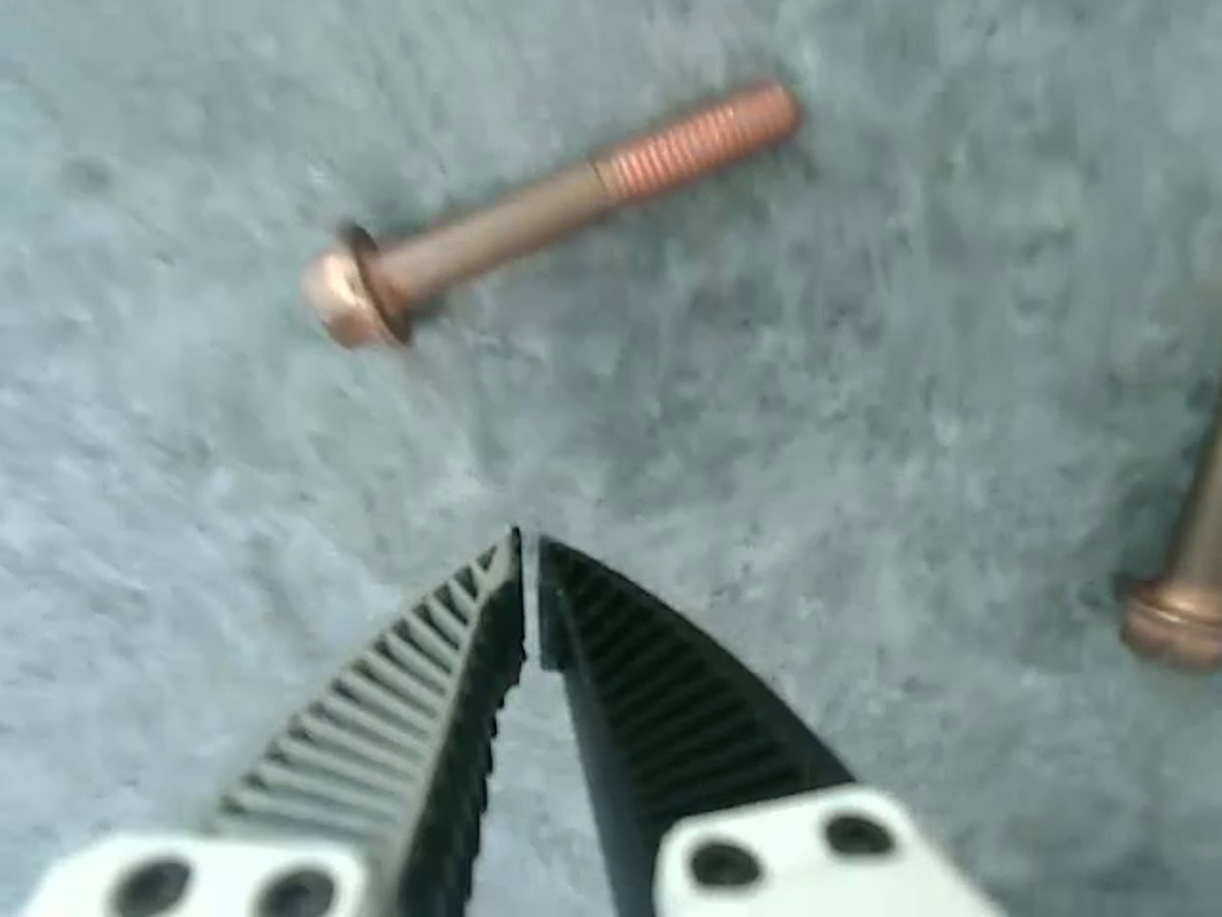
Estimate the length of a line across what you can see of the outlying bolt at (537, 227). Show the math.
Physical span ≈ 7.1 cm
Edges: (311, 305), (763, 150)
Span in pixels = √((763 - 311)² + (305 - 150)²) = 478 px
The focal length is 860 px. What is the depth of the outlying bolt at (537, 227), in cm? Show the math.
Distance from the camera = focal length · physical span / span in pixels = 860 · 7.1 / 478 = 12.8 cm
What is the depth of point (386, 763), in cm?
8.3
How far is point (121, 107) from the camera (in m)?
0.126
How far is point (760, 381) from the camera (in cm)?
13.7
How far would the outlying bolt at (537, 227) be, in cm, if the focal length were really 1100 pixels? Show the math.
Distance from the camera = focal length · physical span / span in pixels = 1100 · 7.1 / 478 = 16.3 cm
